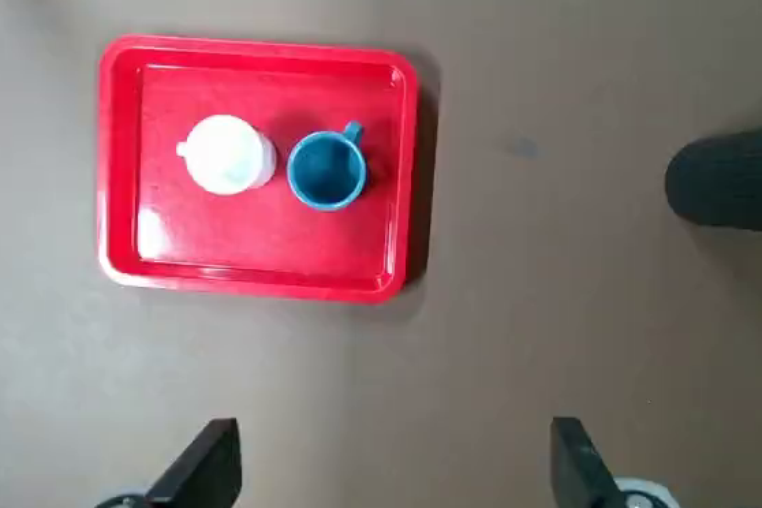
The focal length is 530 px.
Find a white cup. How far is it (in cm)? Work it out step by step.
Location: (228, 156)
Edge pixels: (196, 125), (257, 186)
Apparent span = sqrt((257 - 196)^2 + (186 - 125)^2) = 86 px
True span: about 8.4 cm
Depth = focal length * true span / apparent span = 530 * 8.4 / 86 = 51.8 cm
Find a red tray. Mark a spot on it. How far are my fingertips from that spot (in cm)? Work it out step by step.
Where the fingertips would meet: pixel (400, 422), depth: about 15.6 cm
Red tray: pixel (171, 235), depth: about 58.8 cm
Ahead = object depth - fingertip depth = 58.8 - 15.6 = 43.2 cm
Right of the fingertips: about -27.9 cm
Down from the fingertips: about -5.6 cm
Total distance = sqrt(ahead^2 + right^2 + down^2) = sqrt(43.2^2 + (-27.9)^2 + (-5.6)^2) = 51.7 cm
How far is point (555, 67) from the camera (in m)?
0.570
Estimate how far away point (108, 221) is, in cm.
56.0
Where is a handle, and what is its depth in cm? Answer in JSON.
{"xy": [353, 131], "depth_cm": 52.6}
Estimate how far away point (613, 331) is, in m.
0.594
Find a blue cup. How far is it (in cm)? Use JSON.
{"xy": [325, 163], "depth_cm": 56.9}
